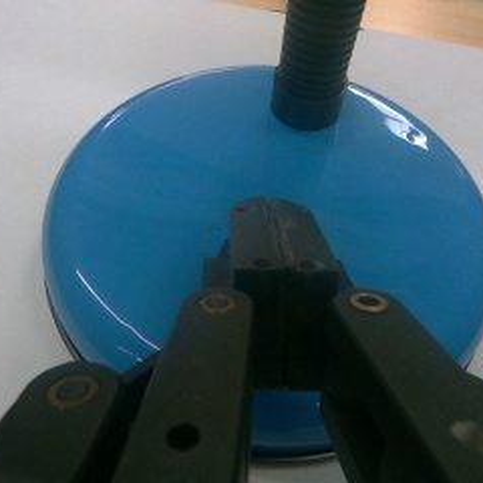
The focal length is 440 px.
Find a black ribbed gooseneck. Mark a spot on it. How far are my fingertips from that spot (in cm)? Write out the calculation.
Where the fingertips would meet: pixel (269, 266), depth ≈ 11.2 cm
Black ribbed gooseneck: pixel (323, 21), depth ≈ 12.6 cm
Ahead = object depth - fingertip depth = 12.6 - 11.2 = 1.4 cm
Right of the fingertips ≈ 1.7 cm
Down from the fingertips ≈ -7.0 cm
Distance = sqrt(ahead^2 + right^2 + down^2) = sqrt(1.4^2 + 1.7^2 + (-7.0)^2) = 7.3 cm
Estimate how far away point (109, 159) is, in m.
0.14
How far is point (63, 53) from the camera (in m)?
0.20
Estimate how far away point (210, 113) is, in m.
0.15
